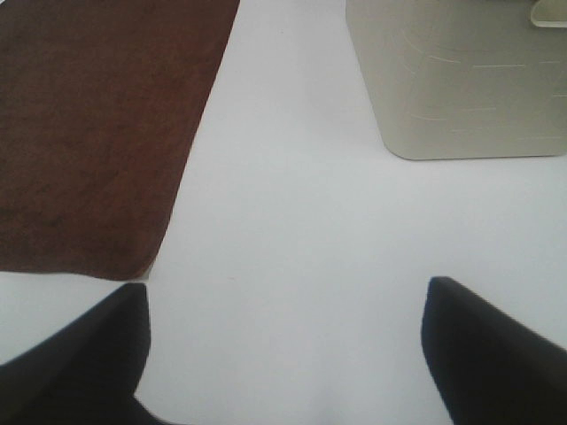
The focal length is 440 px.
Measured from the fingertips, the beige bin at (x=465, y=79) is 326 millimetres away.
